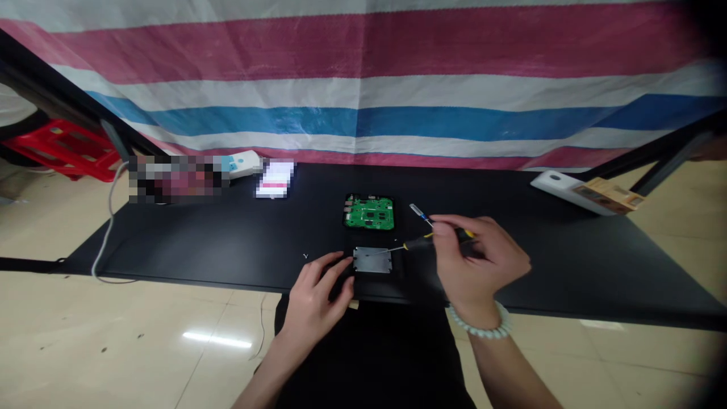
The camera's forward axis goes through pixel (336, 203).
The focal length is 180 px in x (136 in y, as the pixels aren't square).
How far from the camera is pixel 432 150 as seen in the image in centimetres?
40.5

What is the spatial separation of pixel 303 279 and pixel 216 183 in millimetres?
385

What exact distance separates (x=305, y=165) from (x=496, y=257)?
45.7 centimetres

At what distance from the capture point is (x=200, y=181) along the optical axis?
429 millimetres

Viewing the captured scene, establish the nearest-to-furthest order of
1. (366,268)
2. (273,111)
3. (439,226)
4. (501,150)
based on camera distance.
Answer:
(439,226) < (366,268) < (273,111) < (501,150)

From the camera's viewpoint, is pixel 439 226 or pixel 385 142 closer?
pixel 439 226

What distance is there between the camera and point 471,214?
42.6 cm

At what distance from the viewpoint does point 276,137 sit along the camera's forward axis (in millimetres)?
424

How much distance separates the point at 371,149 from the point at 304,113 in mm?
177

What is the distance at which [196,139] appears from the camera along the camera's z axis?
437 mm

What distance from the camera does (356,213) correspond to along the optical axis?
366mm

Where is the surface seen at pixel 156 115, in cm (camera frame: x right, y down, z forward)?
(-37.9, -24.6, 37.3)

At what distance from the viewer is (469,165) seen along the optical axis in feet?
1.449

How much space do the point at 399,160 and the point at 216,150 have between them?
49.0cm

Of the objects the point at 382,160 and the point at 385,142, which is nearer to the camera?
the point at 385,142

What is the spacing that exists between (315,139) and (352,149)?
0.091 metres

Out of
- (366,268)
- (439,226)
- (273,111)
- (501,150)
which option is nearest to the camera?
(439,226)

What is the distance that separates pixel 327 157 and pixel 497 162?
41.5 centimetres

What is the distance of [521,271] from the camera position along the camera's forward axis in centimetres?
15.8

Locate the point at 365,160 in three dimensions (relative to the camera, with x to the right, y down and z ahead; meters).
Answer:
(0.076, -0.150, 0.470)

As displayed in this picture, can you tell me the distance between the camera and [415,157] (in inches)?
17.23

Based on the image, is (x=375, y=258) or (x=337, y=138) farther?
(x=337, y=138)

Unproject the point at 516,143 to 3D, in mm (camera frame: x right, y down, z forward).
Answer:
(373, -167, 370)
